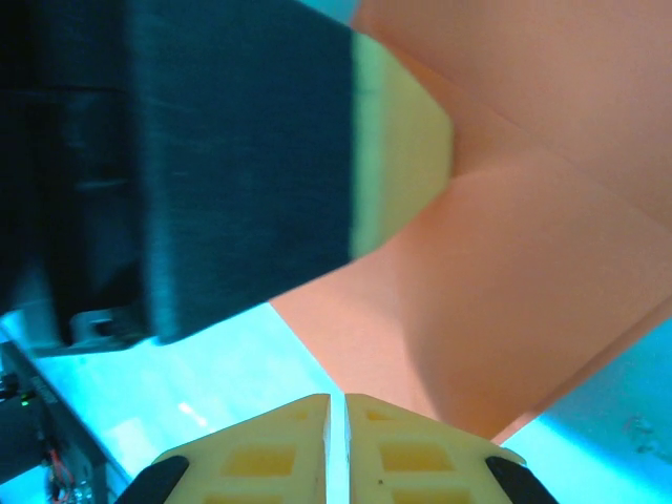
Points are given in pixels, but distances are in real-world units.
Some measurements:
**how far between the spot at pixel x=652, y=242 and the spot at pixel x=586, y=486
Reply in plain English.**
Taking depth into account, the spot at pixel x=652, y=242 and the spot at pixel x=586, y=486 are 0.057 m apart.

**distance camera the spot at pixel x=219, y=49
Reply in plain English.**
The spot at pixel x=219, y=49 has a depth from the camera of 0.050 m.

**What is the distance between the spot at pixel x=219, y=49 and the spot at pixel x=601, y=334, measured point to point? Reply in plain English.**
The segment joining the spot at pixel x=219, y=49 and the spot at pixel x=601, y=334 has a length of 0.088 m.

